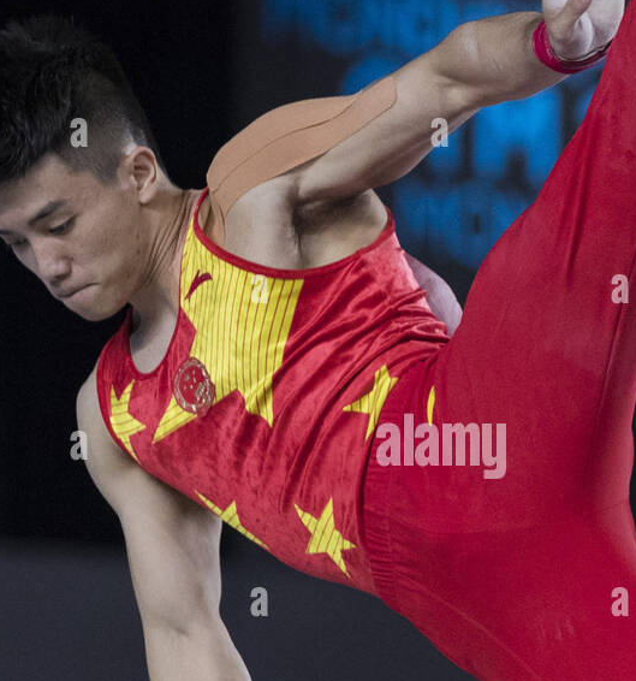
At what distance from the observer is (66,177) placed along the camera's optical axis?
7.41m

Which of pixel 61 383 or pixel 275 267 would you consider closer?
pixel 275 267

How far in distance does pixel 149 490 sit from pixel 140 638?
13.0ft

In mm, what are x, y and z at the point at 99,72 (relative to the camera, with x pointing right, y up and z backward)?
(-392, 480, -7601)

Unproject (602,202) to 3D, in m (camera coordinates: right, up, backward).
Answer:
(0.42, 0.20, -6.26)

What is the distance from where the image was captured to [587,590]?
21.1 ft

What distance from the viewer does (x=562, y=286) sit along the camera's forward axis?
6.36 m

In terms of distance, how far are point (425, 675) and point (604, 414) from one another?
18.8 feet

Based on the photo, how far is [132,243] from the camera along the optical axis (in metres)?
7.49

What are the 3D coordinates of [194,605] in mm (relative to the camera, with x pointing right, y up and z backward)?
(-226, -484, -7692)

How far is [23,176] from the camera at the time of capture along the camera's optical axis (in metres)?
7.39

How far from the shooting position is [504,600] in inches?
260

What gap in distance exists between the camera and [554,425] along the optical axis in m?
6.45

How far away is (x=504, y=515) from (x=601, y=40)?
751 mm

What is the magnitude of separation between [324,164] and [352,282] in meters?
0.24

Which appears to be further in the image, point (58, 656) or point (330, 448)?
point (58, 656)

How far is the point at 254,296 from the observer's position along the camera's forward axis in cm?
715

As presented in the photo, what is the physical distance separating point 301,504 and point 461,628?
467mm

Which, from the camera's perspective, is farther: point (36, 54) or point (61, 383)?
point (61, 383)

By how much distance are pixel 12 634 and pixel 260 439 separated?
4512 millimetres

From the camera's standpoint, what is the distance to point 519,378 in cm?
646
